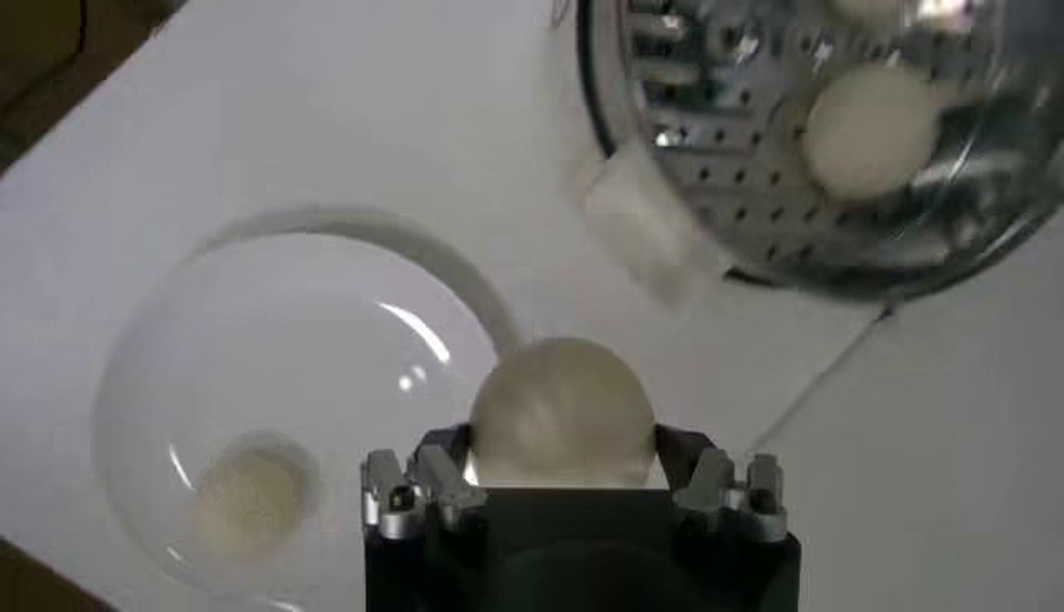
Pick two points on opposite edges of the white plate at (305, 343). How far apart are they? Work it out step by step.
Actual size ≈ 32.1 cm
Edges: (153, 557), (390, 253)
Size in the image = √((390 - 153)² + (557 - 253)²) = 385 px
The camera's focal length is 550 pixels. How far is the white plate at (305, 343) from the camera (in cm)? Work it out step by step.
Depth = focal length · actual size / size in the image = 550 · 32.1 / 385 = 45.9 cm
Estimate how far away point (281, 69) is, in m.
0.41
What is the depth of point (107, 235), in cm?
40.5
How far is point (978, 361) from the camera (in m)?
0.58
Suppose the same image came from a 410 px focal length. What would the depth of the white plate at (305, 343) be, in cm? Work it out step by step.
Depth = focal length · actual size / size in the image = 410 · 32.1 / 385 = 34.2 cm
